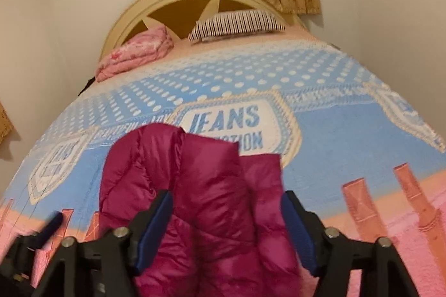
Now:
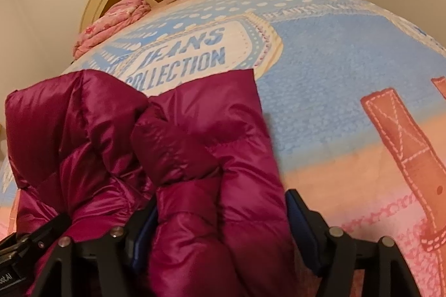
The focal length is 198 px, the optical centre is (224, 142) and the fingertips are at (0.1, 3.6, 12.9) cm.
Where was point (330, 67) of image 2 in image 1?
[329, 161]
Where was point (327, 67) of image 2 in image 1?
[327, 161]
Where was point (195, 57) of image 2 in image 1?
[240, 136]
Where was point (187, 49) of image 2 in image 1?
[232, 126]
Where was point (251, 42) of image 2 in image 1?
[280, 131]
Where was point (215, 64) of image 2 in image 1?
[256, 146]
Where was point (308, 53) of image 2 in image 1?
[318, 148]
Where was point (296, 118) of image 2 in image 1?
[306, 195]
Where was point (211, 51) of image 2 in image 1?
[251, 133]
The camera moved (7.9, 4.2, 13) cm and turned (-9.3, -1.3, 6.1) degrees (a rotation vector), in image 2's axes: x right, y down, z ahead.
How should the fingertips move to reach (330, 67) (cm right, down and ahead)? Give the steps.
In image 1: (329, 161)
Lens distortion: too large to triangulate
Depth by eye ≈ 17.2 cm
Right of the camera ≈ 11.0 cm
Down from the camera ≈ -7.7 cm
Offset = (right, down, depth) - fingertips = (11.0, -7.7, 17.2) - (0.1, 3.6, 12.9) = (10.9, -11.3, 4.3) cm
Between the fingers? no
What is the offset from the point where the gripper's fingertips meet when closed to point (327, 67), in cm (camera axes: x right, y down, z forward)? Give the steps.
In image 1: (327, 161)
Lens distortion: too large to triangulate
Depth by eye ≈ 17.3 cm
Right of the camera ≈ 10.6 cm
Down from the camera ≈ -7.7 cm
Offset = (right, down, depth) - fingertips = (10.6, -7.7, 17.3) - (0.1, 3.6, 12.9) = (10.5, -11.3, 4.4) cm
Between the fingers? no
